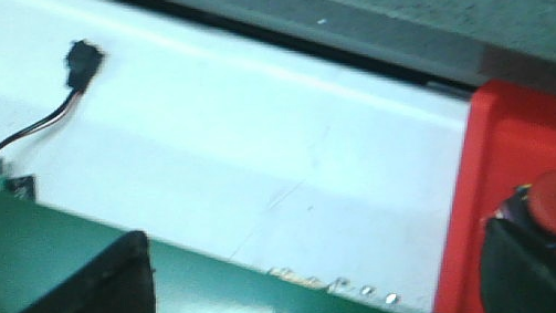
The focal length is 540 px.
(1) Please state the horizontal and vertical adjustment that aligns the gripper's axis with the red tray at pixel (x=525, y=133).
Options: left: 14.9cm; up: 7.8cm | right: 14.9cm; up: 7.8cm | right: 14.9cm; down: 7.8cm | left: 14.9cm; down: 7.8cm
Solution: right: 14.9cm; down: 7.8cm
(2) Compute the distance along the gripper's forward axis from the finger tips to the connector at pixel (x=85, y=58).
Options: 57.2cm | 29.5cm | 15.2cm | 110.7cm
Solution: 29.5cm
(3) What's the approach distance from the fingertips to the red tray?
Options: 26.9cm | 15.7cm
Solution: 26.9cm
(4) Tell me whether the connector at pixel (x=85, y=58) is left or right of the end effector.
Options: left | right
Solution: left
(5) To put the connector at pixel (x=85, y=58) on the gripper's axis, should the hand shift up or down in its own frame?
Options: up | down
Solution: down
